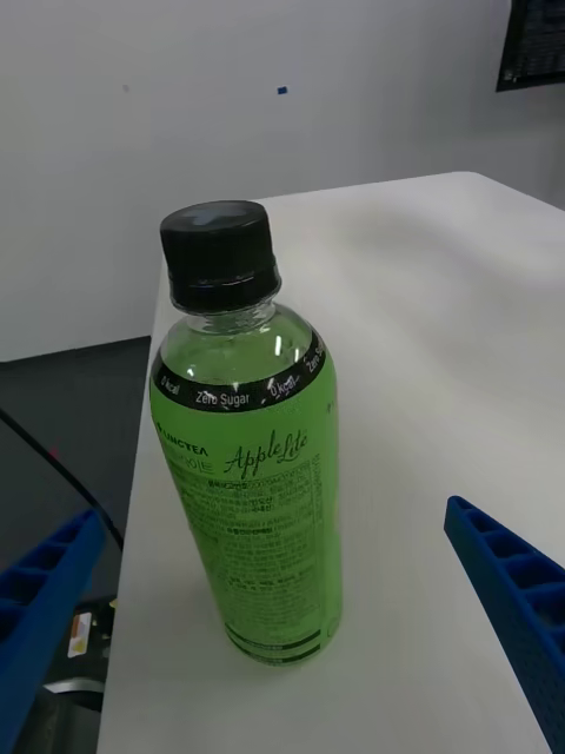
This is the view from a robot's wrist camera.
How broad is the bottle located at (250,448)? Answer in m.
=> 0.06
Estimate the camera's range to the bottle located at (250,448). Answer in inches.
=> 5
